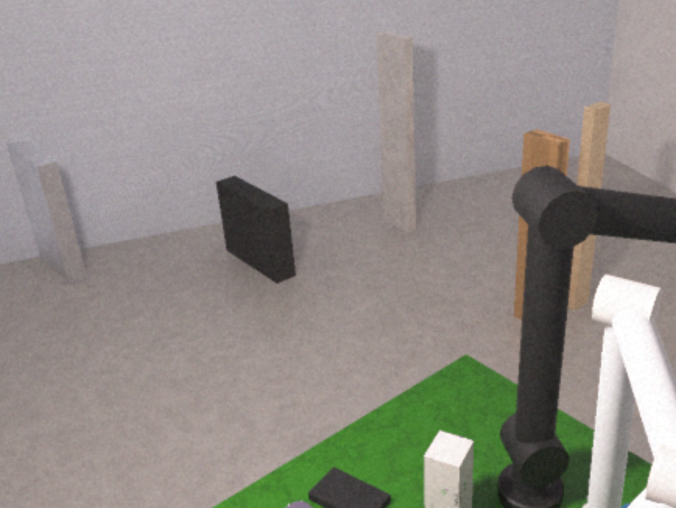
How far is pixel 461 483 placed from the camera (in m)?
1.352

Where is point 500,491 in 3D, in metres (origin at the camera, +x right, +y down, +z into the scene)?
(0.324, 0.474, 1.454)

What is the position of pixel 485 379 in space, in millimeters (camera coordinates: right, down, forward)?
(365, 311, 1812)

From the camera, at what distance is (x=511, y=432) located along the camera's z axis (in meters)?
1.416

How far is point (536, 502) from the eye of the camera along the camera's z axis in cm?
141.7

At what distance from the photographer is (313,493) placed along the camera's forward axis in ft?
4.956

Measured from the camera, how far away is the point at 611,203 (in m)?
1.156

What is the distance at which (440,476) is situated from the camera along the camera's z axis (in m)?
1.351

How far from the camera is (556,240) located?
1.137 metres

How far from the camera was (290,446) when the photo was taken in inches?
113.13
